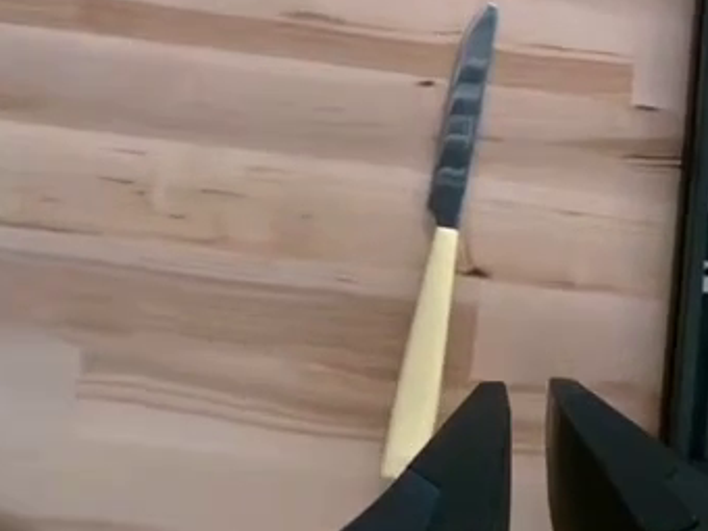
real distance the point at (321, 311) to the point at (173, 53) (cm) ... 13.6
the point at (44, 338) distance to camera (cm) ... 31.8
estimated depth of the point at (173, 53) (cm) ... 32.7
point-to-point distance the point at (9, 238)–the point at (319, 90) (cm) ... 15.2
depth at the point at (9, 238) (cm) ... 32.4
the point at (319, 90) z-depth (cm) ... 32.0
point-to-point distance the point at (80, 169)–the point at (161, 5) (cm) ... 8.4
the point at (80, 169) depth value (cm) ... 32.4
